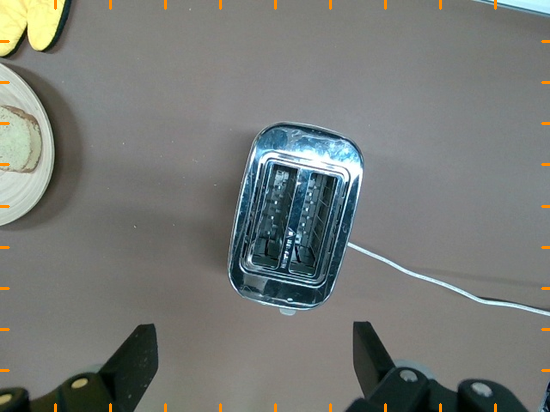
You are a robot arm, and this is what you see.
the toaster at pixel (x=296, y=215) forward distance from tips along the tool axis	0.274 m
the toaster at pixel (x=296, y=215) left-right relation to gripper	right
